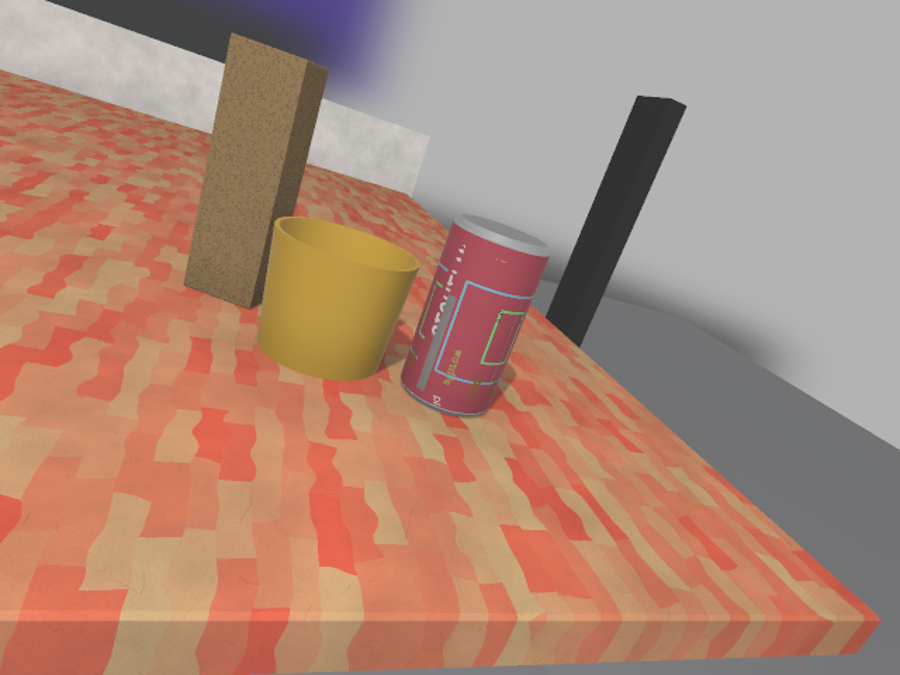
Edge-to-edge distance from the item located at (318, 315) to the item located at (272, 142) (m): 0.020 metres
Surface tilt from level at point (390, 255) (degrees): 85°
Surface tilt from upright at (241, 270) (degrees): 0°
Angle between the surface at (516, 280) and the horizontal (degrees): 90°
